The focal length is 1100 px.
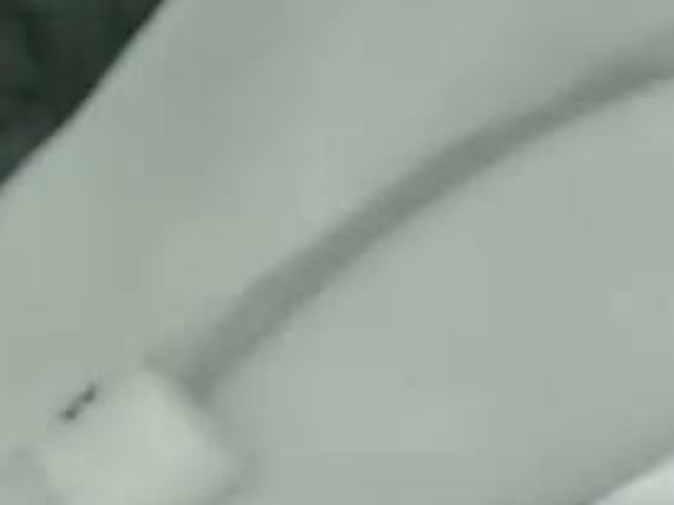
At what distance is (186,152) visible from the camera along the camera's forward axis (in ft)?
0.404

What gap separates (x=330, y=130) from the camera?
122 mm

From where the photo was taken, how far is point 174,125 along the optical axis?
0.122m

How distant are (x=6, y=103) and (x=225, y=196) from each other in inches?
1.26

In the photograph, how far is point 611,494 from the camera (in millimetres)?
143

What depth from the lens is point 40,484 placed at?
13.5 cm

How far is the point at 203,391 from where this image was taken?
133mm

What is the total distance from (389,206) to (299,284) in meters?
0.014

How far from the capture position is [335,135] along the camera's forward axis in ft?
0.401

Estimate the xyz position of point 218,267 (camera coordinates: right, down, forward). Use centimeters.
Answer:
(-1.3, 0.2, 12.8)

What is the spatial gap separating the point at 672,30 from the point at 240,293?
0.058 metres

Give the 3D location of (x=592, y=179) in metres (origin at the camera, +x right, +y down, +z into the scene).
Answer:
(0.030, -0.009, 0.128)

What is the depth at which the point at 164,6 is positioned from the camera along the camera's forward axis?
9.5 centimetres

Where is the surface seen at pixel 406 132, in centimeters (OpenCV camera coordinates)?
(0.8, -1.3, 12.4)

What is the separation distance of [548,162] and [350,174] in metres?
0.023

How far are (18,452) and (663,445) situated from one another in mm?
80

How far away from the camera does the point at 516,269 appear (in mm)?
130
